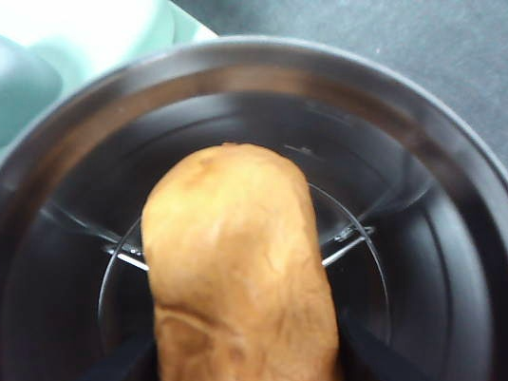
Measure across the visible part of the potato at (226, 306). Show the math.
Real span: about 4.4 cm
Opposite edges: (154, 316), (330, 292)
Span in pixels = sqrt((330 - 154)^2 + (316 - 292)^2) = 178 px
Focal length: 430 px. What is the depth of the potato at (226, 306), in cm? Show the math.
Depth = focal length * real span / span in pixels = 430 * 4.4 / 178 = 10.6 cm
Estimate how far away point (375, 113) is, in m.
0.110
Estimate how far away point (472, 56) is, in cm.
26.2
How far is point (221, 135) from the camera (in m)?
0.124
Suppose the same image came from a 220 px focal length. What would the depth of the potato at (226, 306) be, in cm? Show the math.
Depth = focal length * real span / span in pixels = 220 * 4.4 / 178 = 5.4 cm
